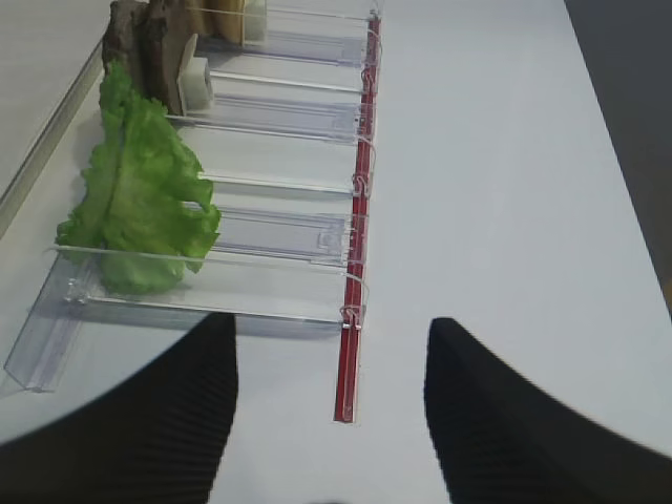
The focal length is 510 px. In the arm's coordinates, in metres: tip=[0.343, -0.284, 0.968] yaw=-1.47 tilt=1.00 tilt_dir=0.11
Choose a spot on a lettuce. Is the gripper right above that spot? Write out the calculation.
Lettuce: pixel (142, 198)
Spot straight below the gripper: (339, 481)
Gap right in the picture ~ -0.114 m
Gap up in the picture ~ 0.139 m
Picture right, in the arm's axes = (cos(yaw), sin(yaw)) = (cos(-1.47), sin(-1.47)) = (0.101, -0.995)
Picture up, in the arm's axes = (-sin(yaw), cos(yaw)) = (0.995, 0.101)
Move = gap right * picture right + gap up * picture up = -0.114 * (0.101, -0.995) + 0.139 * (0.995, 0.101) = (0.127, 0.127) m
New position = tip + move = (0.343, -0.284) + (0.127, 0.127) = (0.470, -0.157) m
Distance to move = sqrt(0.127**2 + 0.127**2) = 0.180 m
Lined up (within 0.02 m)? 0.180 >= 0.02, so no
